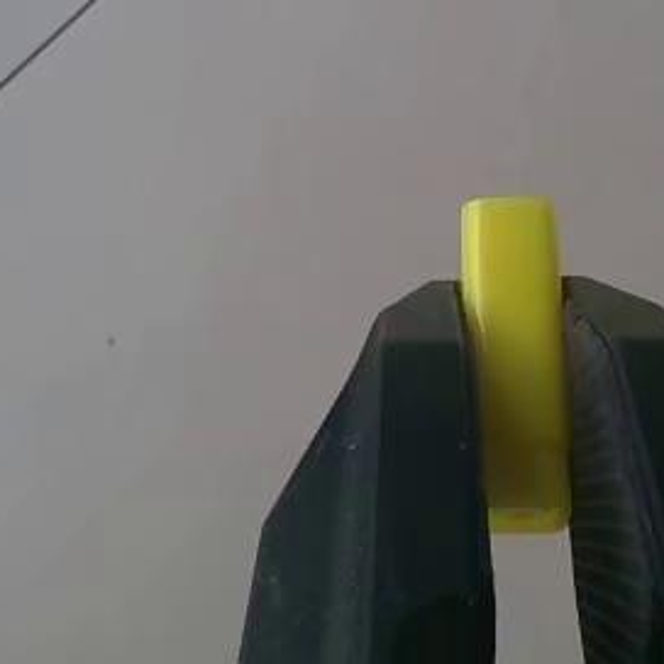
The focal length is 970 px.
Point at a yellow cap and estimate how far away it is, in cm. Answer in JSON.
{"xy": [511, 360], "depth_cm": 8.9}
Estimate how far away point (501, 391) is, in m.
0.09
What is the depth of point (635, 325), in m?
0.08
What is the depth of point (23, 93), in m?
0.20
